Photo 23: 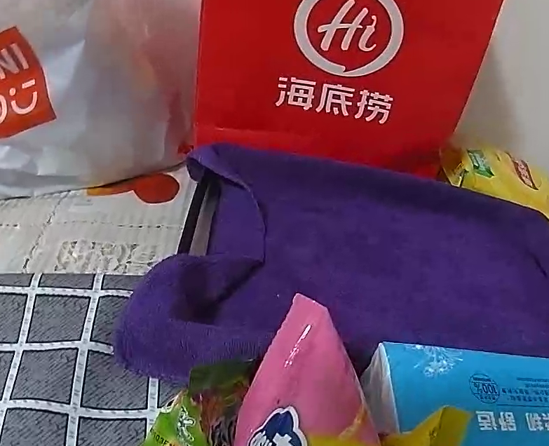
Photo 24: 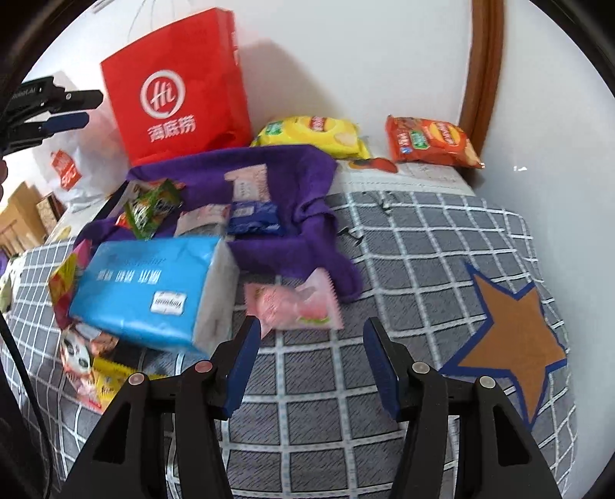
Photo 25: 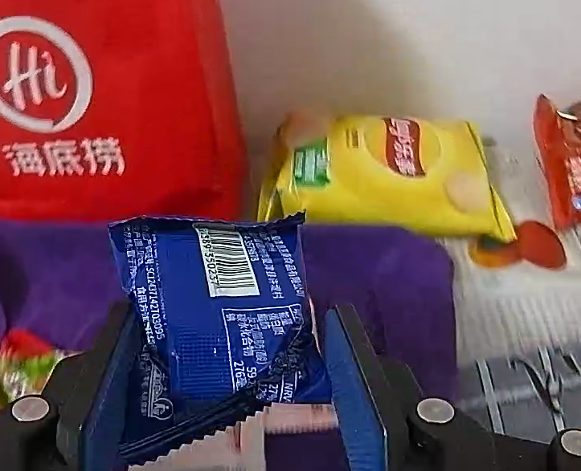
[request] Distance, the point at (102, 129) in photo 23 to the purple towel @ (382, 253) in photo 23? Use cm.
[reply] ~24.3 centimetres
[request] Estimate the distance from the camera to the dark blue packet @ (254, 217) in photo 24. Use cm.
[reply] ~23.6 centimetres
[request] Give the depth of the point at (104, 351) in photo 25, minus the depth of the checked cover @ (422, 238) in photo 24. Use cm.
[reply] -14.5 centimetres
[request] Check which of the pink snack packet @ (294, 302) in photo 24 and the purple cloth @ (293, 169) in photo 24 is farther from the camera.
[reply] the purple cloth
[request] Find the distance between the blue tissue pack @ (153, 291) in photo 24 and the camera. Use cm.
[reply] ~13.6 centimetres
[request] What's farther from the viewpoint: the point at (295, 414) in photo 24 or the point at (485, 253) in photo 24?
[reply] the point at (485, 253) in photo 24
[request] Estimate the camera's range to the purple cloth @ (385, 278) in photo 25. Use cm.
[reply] ~31.4 centimetres
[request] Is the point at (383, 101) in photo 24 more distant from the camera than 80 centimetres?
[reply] no
